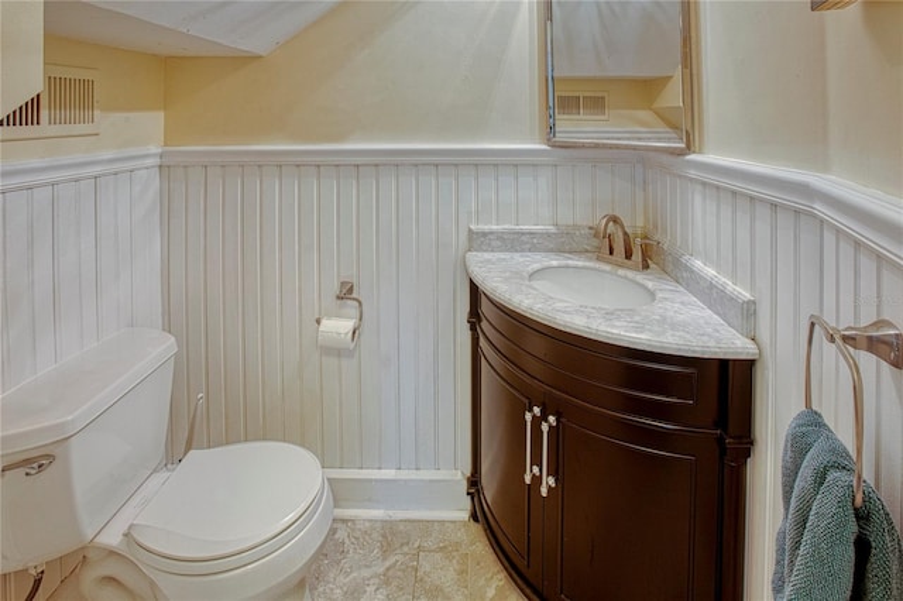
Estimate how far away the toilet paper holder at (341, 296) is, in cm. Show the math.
Endpoints: (342, 280), (354, 338)
True size ≈ 20.1 cm
Size in the image = √((354 − 342)² + (338 − 280)²) = 59 px
Focal length ≈ 620 px
Distance from the camera = focal length × true size / size in the image = 620 × 20.1 / 59 = 211.2 cm
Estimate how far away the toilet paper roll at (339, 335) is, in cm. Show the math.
Endpoints: (317, 333), (356, 333)
True size ≈ 12.9 cm
Size in the image = 356 − 317 = 39 px
Distance from the camera = focal length × true size / size in the image = 620 × 12.9 / 39 = 205.1 cm
